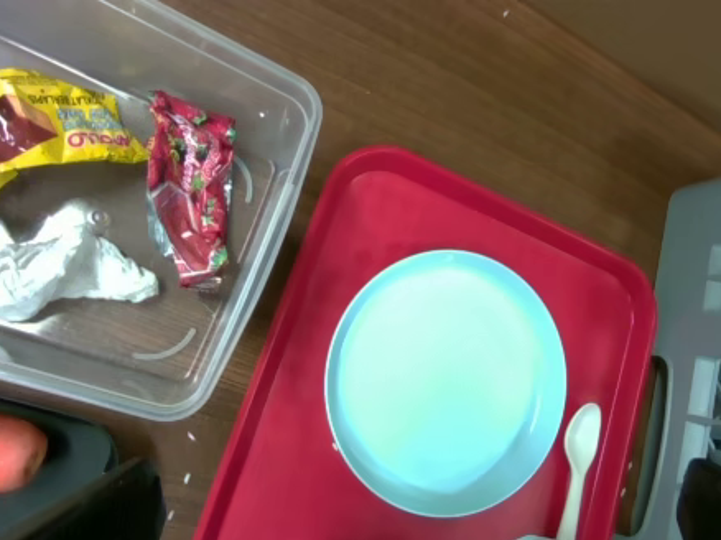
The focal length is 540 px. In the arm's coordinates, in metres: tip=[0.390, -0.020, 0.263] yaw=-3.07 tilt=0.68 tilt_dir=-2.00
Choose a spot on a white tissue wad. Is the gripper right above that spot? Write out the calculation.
White tissue wad: pixel (68, 264)
Spot straight below the gripper: (270, 400)
Offset right in the picture ~ -0.116 m
Offset up in the picture ~ 0.077 m
Picture right, in the arm's axes = (cos(yaw), sin(yaw)) = (cos(-3.07), sin(-3.07)) = (-0.997, -0.072)
Picture up, in the arm's axes = (-sin(yaw), cos(yaw)) = (0.072, -0.997)
Move = offset right * picture right + offset up * picture up = -0.116 * (-0.997, -0.072) + 0.077 * (0.072, -0.997) = (0.121, -0.068) m
New position = tip + move = (0.390, -0.020) + (0.121, -0.068) = (0.511, -0.088) m
Length of the move = sqrt(0.121**2 + (-0.068)**2) = 0.139 m
Lined up (within 0.02 m)? 0.139 >= 0.02, so no
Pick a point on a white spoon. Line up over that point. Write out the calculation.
White spoon: pixel (583, 428)
Spot straight below the gripper: (270, 400)
Offset right in the picture ~ 0.241 m
Offset up in the picture ~ -0.025 m
Picture right, in the arm's axes = (cos(yaw), sin(yaw)) = (cos(-3.07), sin(-3.07)) = (-0.997, -0.072)
Picture up, in the arm's axes = (-sin(yaw), cos(yaw)) = (0.072, -0.997)
Move = offset right * picture right + offset up * picture up = 0.241 * (-0.997, -0.072) + (-0.025) * (0.072, -0.997) = (-0.242, 0.008) m
New position = tip + move = (0.390, -0.020) + (-0.242, 0.008) = (0.148, -0.012) m
Length of the move = sqrt((-0.242)**2 + 0.008**2) = 0.242 m
Lined up before the move (within 0.02 m)? 0.242 >= 0.02, so no
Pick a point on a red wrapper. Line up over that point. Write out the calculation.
Red wrapper: pixel (191, 142)
Spot straight below the gripper: (270, 400)
Offset right in the picture ~ -0.056 m
Offset up in the picture ~ 0.158 m
Picture right, in the arm's axes = (cos(yaw), sin(yaw)) = (cos(-3.07), sin(-3.07)) = (-0.997, -0.072)
Picture up, in the arm's axes = (-sin(yaw), cos(yaw)) = (0.072, -0.997)
Move = offset right * picture right + offset up * picture up = -0.056 * (-0.997, -0.072) + 0.158 * (0.072, -0.997) = (0.067, -0.153) m
New position = tip + move = (0.390, -0.020) + (0.067, -0.153) = (0.457, -0.173) m
Length of the move = sqrt(0.067**2 + (-0.153)**2) = 0.167 m
Lined up before the move (within 0.02 m)? 0.167 >= 0.02, so no
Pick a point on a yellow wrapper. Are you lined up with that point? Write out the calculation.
Yellow wrapper: pixel (5, 122)
Spot straight below the gripper: (270, 400)
Offset right in the picture ~ -0.141 m
Offset up in the picture ~ 0.142 m
Picture right, in the arm's axes = (cos(yaw), sin(yaw)) = (cos(-3.07), sin(-3.07)) = (-0.997, -0.072)
Picture up, in the arm's axes = (-sin(yaw), cos(yaw)) = (0.072, -0.997)
Move = offset right * picture right + offset up * picture up = -0.141 * (-0.997, -0.072) + 0.142 * (0.072, -0.997) = (0.151, -0.131) m
New position = tip + move = (0.390, -0.020) + (0.151, -0.131) = (0.541, -0.151) m
Length of the move = sqrt(0.151**2 + (-0.131)**2) = 0.200 m
Lined up (within 0.02 m)? 0.200 >= 0.02, so no
